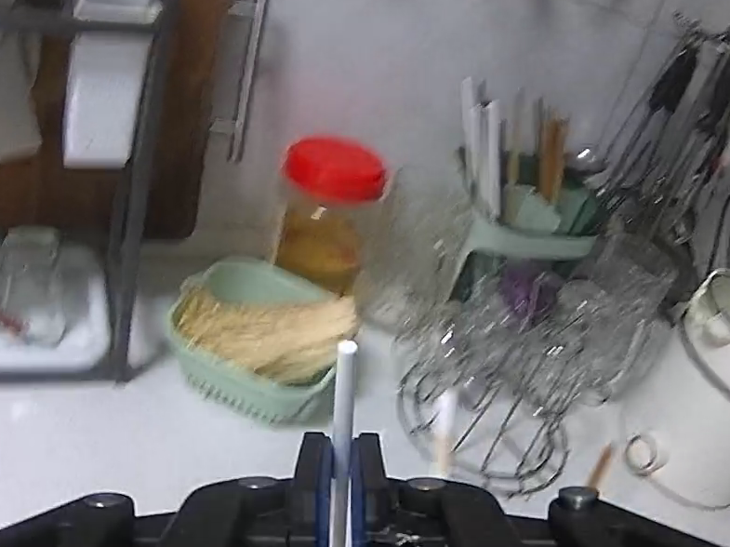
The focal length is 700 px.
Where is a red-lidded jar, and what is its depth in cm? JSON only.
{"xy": [335, 180], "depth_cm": 58.6}
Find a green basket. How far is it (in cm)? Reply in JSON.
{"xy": [237, 280], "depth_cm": 60.9}
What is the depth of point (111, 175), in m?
0.522
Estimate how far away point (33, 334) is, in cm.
52.5
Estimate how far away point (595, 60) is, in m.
0.691
